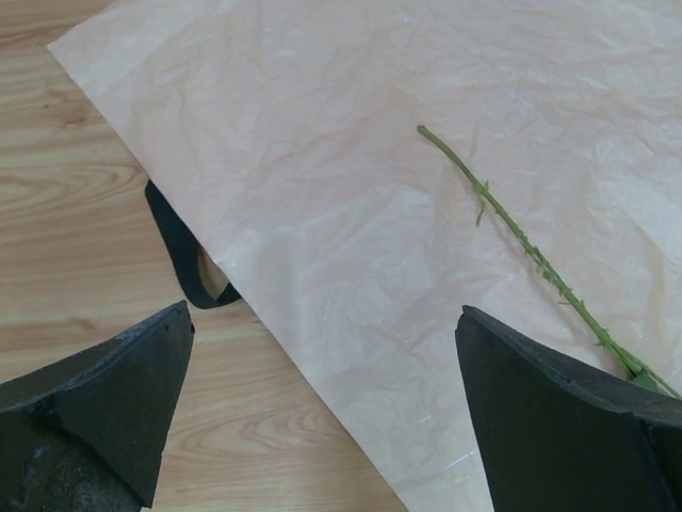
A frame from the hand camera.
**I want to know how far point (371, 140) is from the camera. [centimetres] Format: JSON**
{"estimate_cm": 35.5}

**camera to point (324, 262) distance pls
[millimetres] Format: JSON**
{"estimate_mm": 333}

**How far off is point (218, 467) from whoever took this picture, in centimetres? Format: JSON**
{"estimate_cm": 31.3}

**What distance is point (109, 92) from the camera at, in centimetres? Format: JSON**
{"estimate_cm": 36.5}

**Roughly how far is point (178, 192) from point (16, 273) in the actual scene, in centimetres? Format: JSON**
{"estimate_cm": 13.9}

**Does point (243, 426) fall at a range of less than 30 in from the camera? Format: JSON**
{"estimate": true}

